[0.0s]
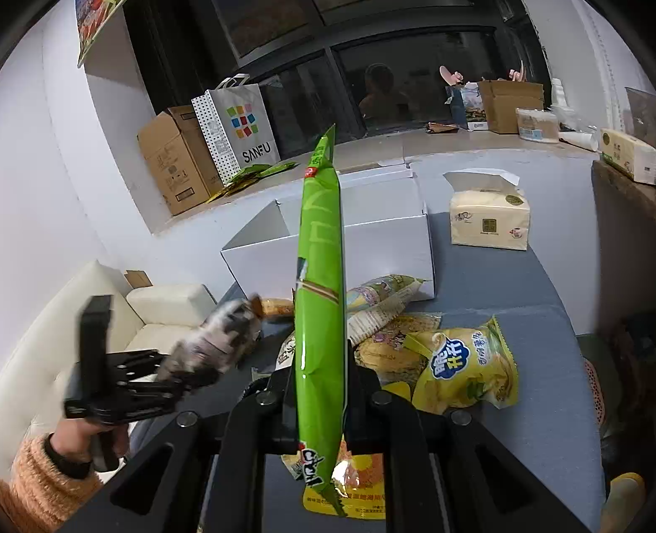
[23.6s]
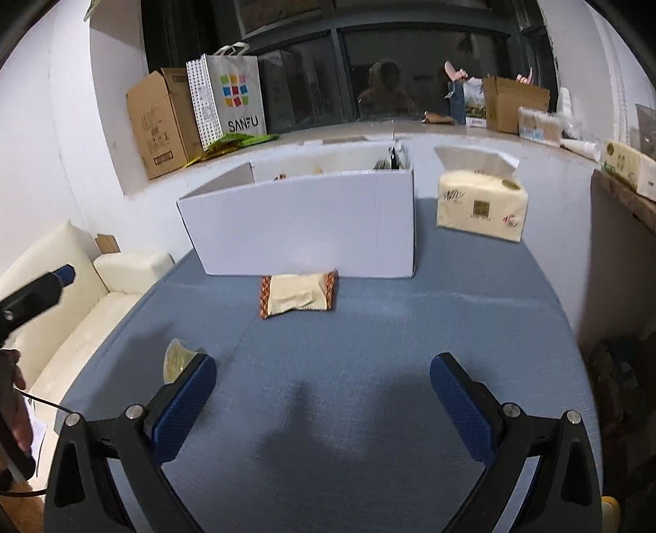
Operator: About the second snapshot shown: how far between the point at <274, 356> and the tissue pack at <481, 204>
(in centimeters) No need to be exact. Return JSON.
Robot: {"result_cm": 32}
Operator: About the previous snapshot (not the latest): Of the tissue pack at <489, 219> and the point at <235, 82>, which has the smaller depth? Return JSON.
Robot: {"result": "tissue pack at <489, 219>"}
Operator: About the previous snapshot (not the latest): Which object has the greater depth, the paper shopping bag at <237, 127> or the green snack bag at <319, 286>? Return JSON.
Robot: {"result": "paper shopping bag"}
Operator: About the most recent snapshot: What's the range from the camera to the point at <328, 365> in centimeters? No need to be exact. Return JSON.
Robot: {"result_cm": 20}
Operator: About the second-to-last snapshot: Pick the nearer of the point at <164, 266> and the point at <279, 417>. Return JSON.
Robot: {"result": "point at <279, 417>"}
